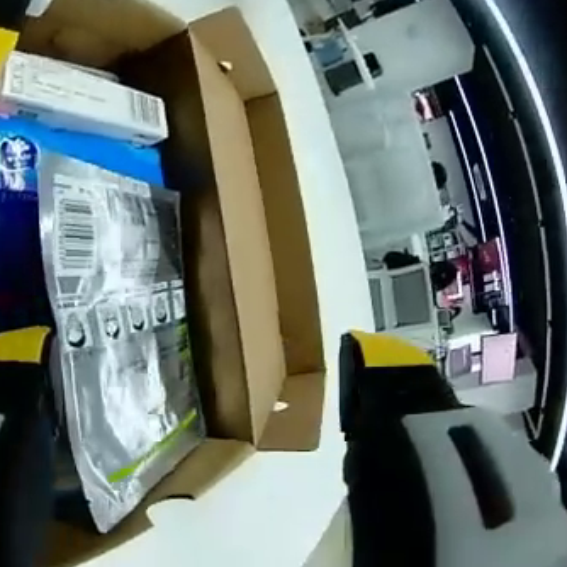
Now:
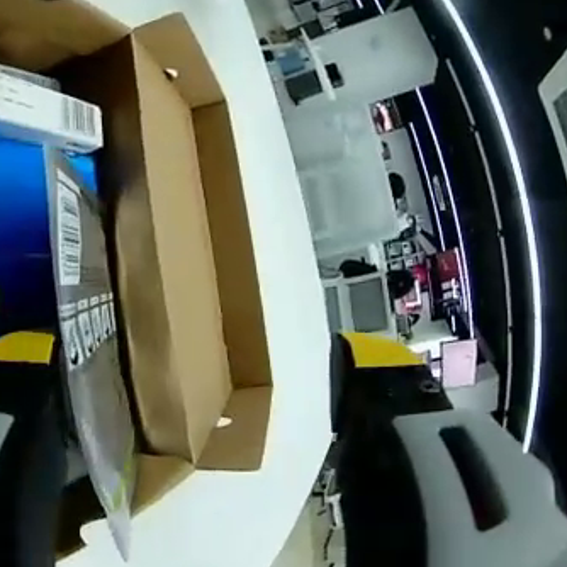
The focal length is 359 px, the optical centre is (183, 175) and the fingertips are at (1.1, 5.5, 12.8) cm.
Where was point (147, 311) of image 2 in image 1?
[210, 298]
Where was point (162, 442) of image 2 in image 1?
[227, 425]
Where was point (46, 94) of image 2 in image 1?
[112, 87]
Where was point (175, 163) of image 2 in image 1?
[235, 154]
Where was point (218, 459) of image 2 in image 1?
[276, 440]
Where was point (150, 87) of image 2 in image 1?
[209, 79]
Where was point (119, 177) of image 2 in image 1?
[183, 168]
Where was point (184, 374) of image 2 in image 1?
[247, 359]
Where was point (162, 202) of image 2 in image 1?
[225, 191]
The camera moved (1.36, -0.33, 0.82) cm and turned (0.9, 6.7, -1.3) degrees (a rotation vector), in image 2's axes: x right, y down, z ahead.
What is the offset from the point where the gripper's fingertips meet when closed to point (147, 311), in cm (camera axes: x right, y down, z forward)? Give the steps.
Same point in image 1: (210, 298)
Lens distortion: too large to triangulate
Estimated depth ≈ 19.3 cm
Right of the camera ≈ -2.1 cm
Down from the camera ≈ 7.8 cm
Offset = (right, down, depth) - fingertips = (-2.1, 7.8, 19.3) - (1.1, 5.5, 12.8) = (-3.2, 2.3, 6.5) cm
Between the fingers? no
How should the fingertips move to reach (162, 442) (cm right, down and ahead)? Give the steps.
Same point in image 1: (227, 425)
Lens distortion: too large to triangulate
Estimated depth ≈ 16.9 cm
Right of the camera ≈ -1.3 cm
Down from the camera ≈ 15.9 cm
Offset = (right, down, depth) - fingertips = (-1.3, 15.9, 16.9) - (1.1, 5.5, 12.8) = (-2.4, 10.4, 4.1) cm
Between the fingers? no
